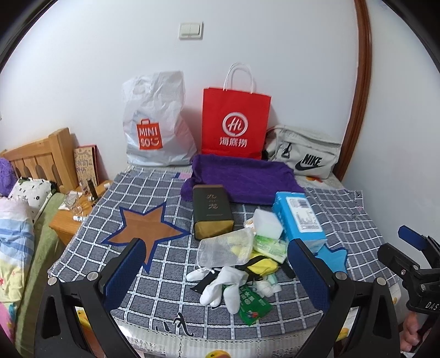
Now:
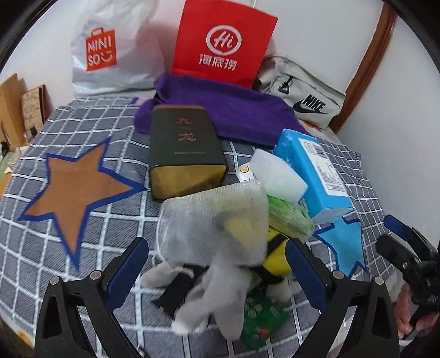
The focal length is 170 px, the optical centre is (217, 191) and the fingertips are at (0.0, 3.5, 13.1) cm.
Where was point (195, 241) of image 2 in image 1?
[216, 258]
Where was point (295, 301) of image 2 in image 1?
[279, 300]
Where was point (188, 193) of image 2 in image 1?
[214, 236]
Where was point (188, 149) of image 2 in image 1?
[213, 213]
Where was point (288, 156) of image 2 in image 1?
[279, 210]
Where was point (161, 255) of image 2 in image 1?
[199, 265]
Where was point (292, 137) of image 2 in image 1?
[281, 197]
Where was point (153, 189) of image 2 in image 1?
[195, 234]
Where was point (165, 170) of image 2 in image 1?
[202, 224]
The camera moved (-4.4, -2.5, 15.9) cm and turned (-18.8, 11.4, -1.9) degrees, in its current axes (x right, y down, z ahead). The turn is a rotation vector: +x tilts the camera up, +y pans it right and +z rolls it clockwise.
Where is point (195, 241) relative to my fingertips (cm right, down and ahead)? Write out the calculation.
Match in image 1: (216, 258)
Lens distortion: too large to triangulate
Estimated depth ≈ 14.6 cm
Right of the camera ≈ -1.9 cm
Down from the camera ≈ 4.5 cm
From the fingertips = (right, down, depth) - fingertips = (-1.9, 4.5, 14.6) - (0.0, 3.5, 13.1) = (-1.9, 1.0, 1.5) cm
Would the fingertips close on that exact spot? maybe
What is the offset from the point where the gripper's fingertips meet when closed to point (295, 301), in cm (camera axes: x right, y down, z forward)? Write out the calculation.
Match in image 1: (279, 300)
Lens distortion: noticeable, but triangulation still works here
Corrected for the turn = (279, 300) rotated by (18.8, -11.4, 1.9) degrees = (235, 231)
Disparity in y = 231 - 301 = -70 px
Pixels from centre = 231 - 191 = 40 px
Depth = (focal length × move down - pixels from centre × move ahead) / disparity = (170 × (-2.5) - 40 × 15.9) / (-70) = (-425 - 636) / (-70) = -1061 / (-70) = 15.2 cm
Right of the camera ≈ 9.3 cm
Down from the camera ≈ 13.0 cm
From the fingertips = (right, down, depth) - fingertips = (9.3, 13.0, 15.2) - (0.0, 3.5, 13.1) = (9.3, 9.5, 2.1) cm
Would the fingertips close on that exact spot? no
